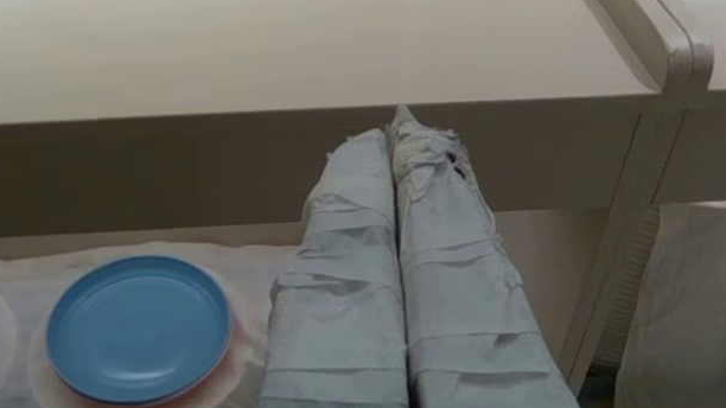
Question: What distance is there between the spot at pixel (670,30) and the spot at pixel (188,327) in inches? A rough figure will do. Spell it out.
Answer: twenty-two inches

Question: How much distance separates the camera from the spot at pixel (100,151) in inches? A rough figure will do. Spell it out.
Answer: eighteen inches

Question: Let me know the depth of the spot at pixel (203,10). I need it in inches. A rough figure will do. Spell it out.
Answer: twenty-one inches

